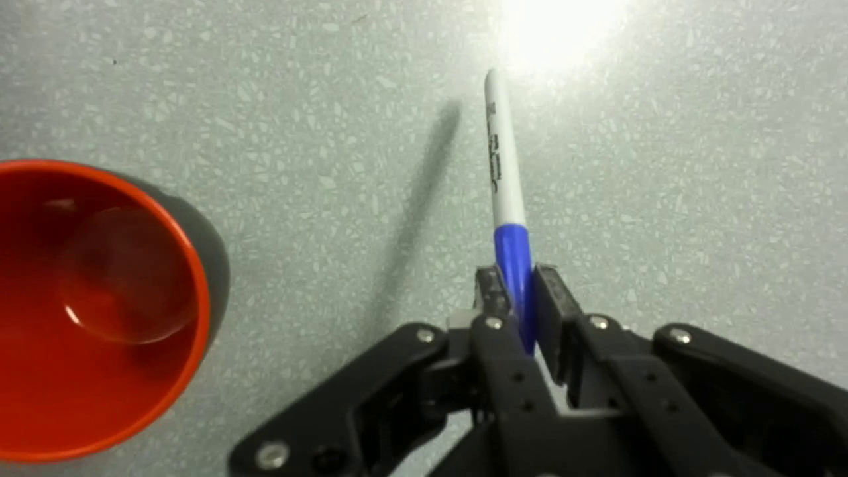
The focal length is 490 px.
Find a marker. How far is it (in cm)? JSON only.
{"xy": [513, 259], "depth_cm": 16.8}
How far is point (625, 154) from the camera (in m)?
0.268
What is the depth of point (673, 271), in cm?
28.0
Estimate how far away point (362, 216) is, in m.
0.242
